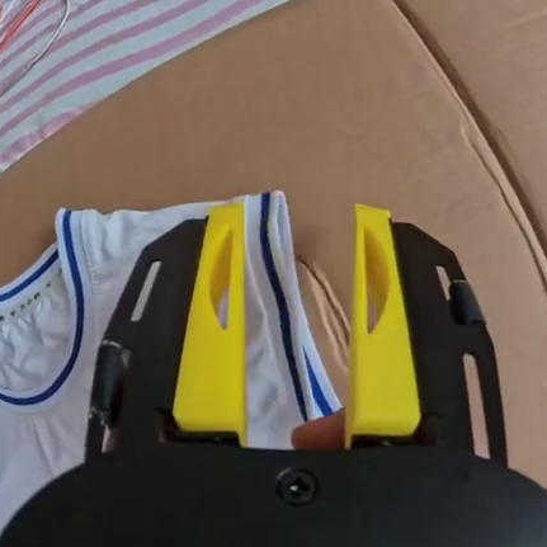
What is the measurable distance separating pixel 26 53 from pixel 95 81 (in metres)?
0.182

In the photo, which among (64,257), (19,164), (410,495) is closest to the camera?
(410,495)

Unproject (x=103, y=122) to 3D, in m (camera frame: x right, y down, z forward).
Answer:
(-0.168, -0.140, 0.304)

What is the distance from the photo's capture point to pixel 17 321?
30.6 centimetres

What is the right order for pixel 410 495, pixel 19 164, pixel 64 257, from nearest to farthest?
1. pixel 410 495
2. pixel 64 257
3. pixel 19 164

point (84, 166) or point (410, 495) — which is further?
point (84, 166)

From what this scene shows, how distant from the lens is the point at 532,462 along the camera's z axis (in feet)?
0.634

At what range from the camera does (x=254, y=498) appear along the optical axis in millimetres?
50

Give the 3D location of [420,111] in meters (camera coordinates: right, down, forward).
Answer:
(0.108, -0.116, 0.228)

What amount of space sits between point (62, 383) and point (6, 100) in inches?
15.00

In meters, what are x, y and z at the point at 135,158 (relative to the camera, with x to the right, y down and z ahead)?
(-0.123, -0.097, 0.289)

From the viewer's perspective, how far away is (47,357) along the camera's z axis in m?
0.290

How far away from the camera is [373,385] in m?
0.069

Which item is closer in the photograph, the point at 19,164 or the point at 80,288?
the point at 80,288

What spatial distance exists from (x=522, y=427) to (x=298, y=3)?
15.09 inches

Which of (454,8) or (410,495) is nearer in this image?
(410,495)

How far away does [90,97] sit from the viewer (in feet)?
1.070

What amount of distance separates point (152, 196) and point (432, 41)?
262 millimetres

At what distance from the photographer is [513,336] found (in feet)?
0.673

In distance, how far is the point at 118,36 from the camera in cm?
32.4

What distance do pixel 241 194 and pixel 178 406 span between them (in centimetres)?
21.0

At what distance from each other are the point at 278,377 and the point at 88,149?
270 mm

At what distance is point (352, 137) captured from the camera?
0.793ft
